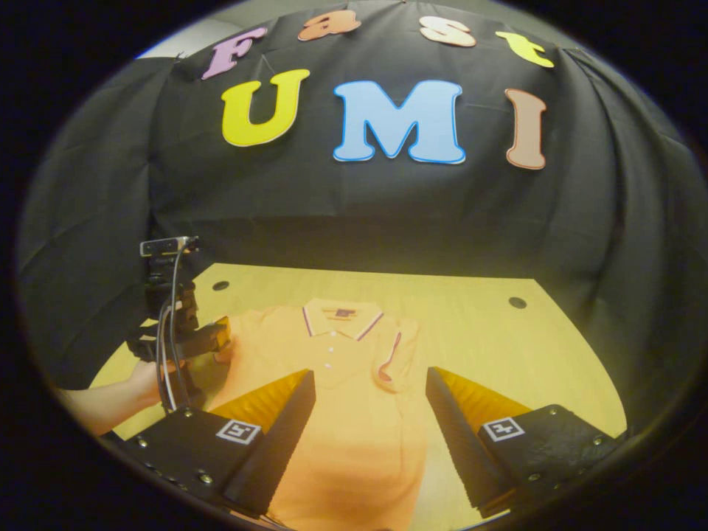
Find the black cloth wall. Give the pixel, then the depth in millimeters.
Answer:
(369, 214), 631 millimeters

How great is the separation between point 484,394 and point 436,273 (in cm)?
61.6

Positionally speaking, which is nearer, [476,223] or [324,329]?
[324,329]

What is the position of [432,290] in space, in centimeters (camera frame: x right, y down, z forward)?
(20.3, 7.5, 58.2)

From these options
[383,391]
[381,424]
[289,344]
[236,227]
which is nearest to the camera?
[381,424]

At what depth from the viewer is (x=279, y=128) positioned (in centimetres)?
54.8

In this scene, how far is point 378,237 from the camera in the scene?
65.6 centimetres

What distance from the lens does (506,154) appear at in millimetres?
480

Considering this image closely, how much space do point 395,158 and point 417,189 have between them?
114 millimetres

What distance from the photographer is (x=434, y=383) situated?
0.397ft

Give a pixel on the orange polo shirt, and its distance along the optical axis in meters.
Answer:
[346,383], 0.330 meters

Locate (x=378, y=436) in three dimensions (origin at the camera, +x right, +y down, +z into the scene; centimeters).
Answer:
(2.8, 26.2, 23.6)

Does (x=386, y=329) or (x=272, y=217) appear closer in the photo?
(x=386, y=329)

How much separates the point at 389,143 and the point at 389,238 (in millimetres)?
303

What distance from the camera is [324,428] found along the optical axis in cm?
25.1

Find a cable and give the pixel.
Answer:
(174, 280)

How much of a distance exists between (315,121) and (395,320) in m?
0.627

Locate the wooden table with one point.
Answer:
(487, 346)

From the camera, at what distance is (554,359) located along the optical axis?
0.307 m

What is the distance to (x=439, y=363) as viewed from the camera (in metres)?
0.361

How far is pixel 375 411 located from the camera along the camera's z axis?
0.278 meters
